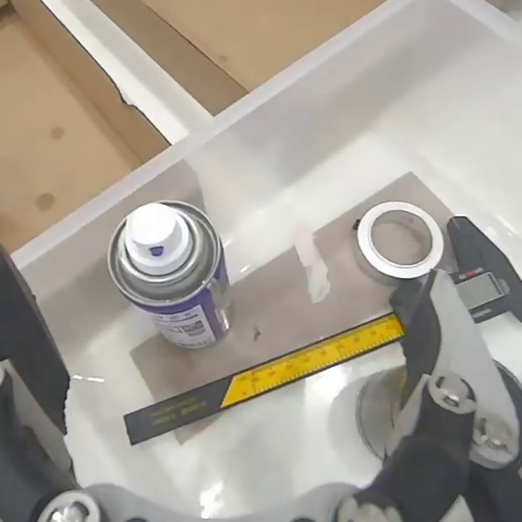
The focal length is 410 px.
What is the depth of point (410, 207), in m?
0.246
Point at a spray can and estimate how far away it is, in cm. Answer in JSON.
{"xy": [165, 256], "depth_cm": 14.1}
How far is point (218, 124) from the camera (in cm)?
18.0
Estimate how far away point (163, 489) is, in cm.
20.7
